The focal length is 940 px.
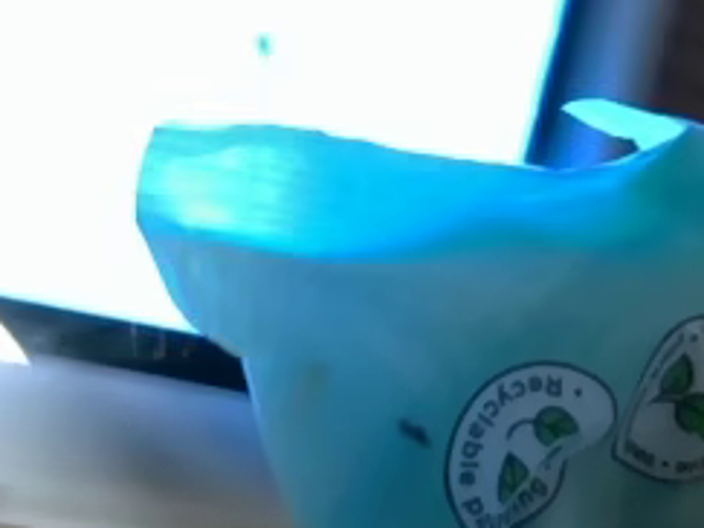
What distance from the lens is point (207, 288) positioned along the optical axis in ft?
0.229

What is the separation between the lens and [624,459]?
7.1 cm

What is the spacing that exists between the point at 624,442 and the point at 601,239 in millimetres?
16

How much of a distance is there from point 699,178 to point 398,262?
2.9cm

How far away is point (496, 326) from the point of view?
0.226 feet

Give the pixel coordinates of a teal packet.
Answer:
(598, 523)

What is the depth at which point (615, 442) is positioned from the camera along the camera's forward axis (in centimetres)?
7.1

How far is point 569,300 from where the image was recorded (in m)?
0.070

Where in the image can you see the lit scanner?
(247, 36)

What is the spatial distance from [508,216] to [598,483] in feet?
0.072

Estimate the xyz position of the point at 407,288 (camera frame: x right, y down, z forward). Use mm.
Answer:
(4, 2, 69)

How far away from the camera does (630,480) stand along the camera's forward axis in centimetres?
7.2

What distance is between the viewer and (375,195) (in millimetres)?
72

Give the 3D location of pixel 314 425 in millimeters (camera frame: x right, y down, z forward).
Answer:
(-3, 12, 69)

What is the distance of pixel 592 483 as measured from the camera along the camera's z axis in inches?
2.78
